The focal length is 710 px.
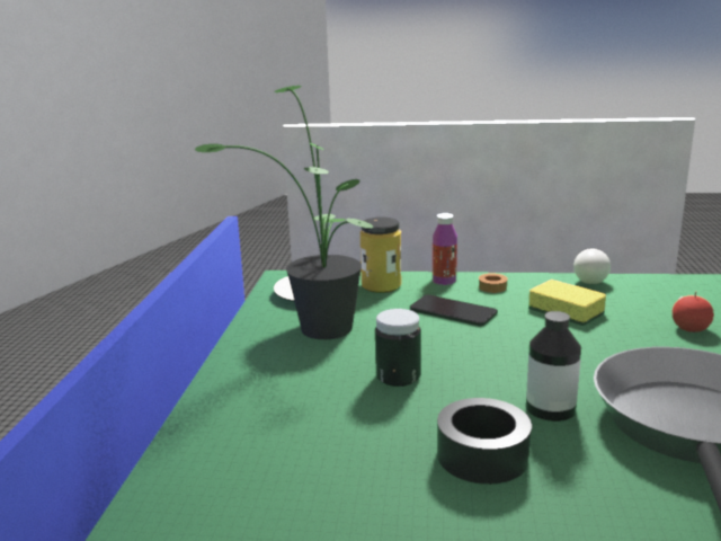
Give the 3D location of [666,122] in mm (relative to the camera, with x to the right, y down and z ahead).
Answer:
(685, -332, 1599)

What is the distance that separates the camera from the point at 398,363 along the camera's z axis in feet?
3.266

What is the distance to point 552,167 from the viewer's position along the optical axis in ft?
5.446

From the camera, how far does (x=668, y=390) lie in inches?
38.49

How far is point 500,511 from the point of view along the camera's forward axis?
760 mm

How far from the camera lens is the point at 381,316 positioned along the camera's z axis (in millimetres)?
1011

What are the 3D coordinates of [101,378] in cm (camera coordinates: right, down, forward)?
(-32.3, 13.5, 88.1)

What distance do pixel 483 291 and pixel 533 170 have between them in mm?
456

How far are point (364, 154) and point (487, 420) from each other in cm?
95.1

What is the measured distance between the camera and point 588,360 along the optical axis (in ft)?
3.528

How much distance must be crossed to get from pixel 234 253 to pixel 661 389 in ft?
2.779

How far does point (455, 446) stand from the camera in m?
0.803

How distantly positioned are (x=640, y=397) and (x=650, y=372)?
5.7 centimetres

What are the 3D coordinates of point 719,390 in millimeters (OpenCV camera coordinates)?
(488, 163, 974)

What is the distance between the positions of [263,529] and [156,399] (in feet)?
1.243

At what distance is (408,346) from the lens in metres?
0.989

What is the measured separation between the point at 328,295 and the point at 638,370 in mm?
468

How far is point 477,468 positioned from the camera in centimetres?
79.8
